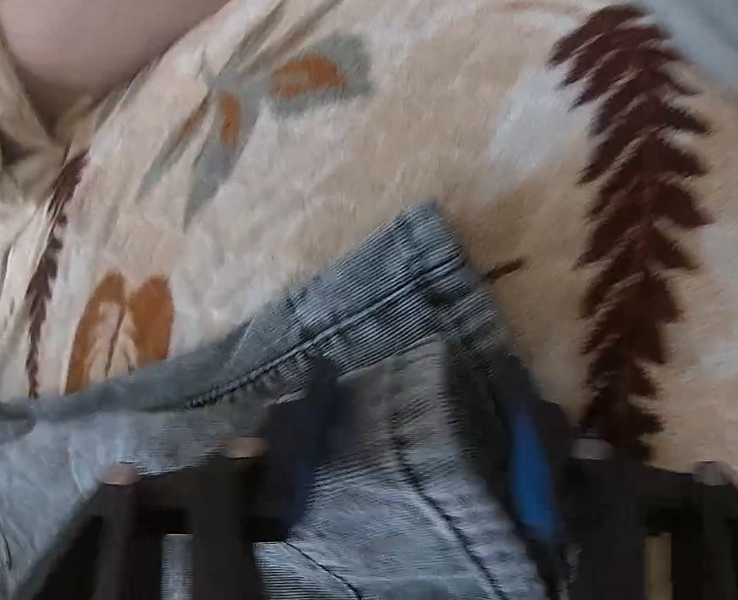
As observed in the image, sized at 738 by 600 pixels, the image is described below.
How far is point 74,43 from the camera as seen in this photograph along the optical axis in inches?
9.88

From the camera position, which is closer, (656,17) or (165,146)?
(656,17)

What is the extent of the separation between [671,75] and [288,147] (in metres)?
0.174

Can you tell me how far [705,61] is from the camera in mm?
115

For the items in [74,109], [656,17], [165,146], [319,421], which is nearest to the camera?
[319,421]

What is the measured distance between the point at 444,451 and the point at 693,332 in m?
0.092

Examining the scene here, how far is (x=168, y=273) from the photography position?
201 millimetres

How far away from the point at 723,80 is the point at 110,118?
1.335 ft

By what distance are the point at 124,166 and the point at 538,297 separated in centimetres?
26.9

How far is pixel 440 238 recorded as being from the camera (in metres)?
0.131

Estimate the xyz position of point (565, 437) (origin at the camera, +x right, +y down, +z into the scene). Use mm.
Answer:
(41, 30, 81)

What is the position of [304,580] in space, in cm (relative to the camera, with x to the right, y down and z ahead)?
(-2.5, 10.1, 12.8)

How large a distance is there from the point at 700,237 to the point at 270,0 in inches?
11.25

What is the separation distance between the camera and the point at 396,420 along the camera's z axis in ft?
0.338

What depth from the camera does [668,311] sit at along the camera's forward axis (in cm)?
11.5

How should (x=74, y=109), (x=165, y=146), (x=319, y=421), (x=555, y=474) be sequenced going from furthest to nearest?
(x=74, y=109) → (x=165, y=146) → (x=319, y=421) → (x=555, y=474)

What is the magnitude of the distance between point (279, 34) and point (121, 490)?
244mm

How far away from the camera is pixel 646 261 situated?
12.0 centimetres

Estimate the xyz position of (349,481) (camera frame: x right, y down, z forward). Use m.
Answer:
(-0.006, 0.047, 0.103)

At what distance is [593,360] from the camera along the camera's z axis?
12.3 centimetres

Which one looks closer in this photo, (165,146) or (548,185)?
(548,185)

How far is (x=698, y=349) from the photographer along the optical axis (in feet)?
0.355

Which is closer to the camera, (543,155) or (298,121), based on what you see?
(543,155)
